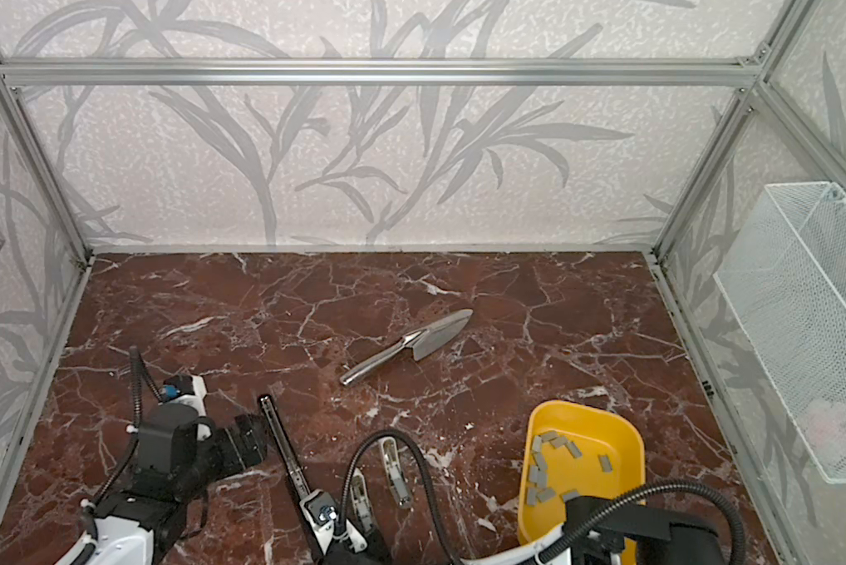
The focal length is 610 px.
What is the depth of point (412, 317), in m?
1.135
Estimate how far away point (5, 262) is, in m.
1.026
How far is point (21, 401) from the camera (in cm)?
106.4
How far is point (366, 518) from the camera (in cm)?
87.7
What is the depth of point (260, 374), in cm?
105.5
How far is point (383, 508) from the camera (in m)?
0.907
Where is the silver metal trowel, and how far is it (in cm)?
(424, 340), 108.1 cm
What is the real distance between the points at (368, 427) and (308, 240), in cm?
44.4
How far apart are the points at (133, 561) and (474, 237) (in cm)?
91.3
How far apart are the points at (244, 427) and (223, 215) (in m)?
0.547
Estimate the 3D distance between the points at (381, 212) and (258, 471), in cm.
55.9
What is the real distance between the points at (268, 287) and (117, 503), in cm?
59.9
